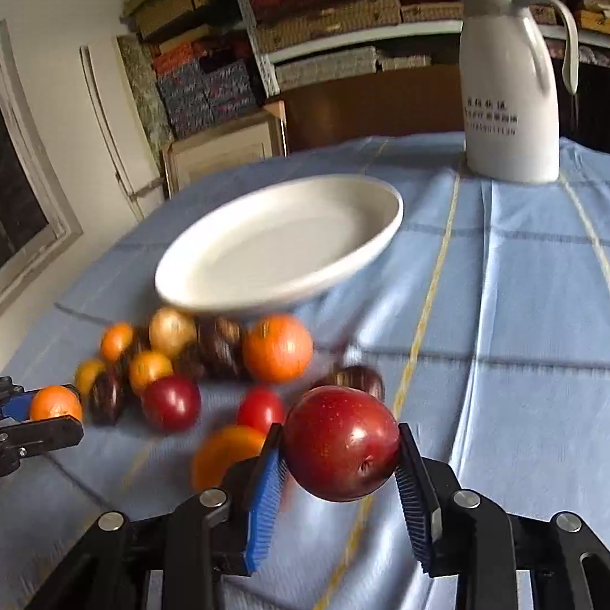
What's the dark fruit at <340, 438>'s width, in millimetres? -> about 37 mm
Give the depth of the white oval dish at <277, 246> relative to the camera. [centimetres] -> about 36.1 cm
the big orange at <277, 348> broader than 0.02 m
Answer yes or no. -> yes
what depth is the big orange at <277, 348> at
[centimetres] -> about 20.8 cm
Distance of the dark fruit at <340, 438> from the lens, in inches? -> about 3.9 in
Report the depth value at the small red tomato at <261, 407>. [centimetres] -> about 18.7 cm
